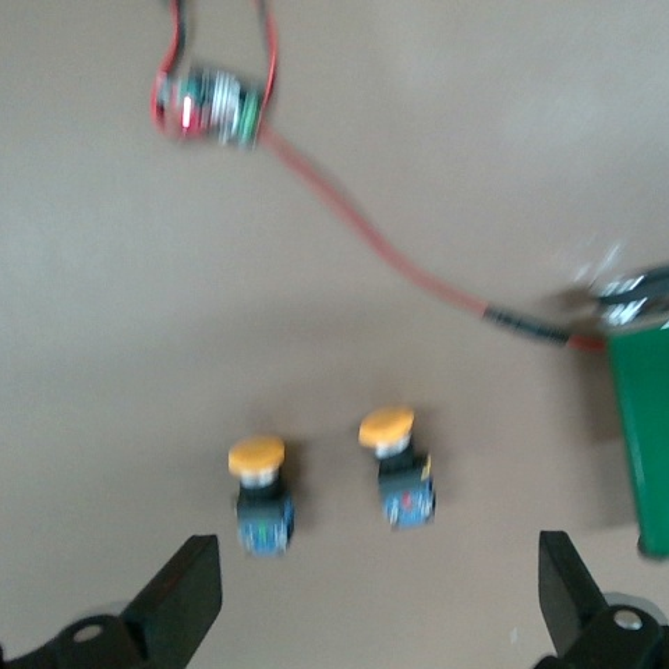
Tool tip moves 0.3 m along its heading. Still short of the yellow-capped button near (386, 425) afterwards? (yes/no)
No
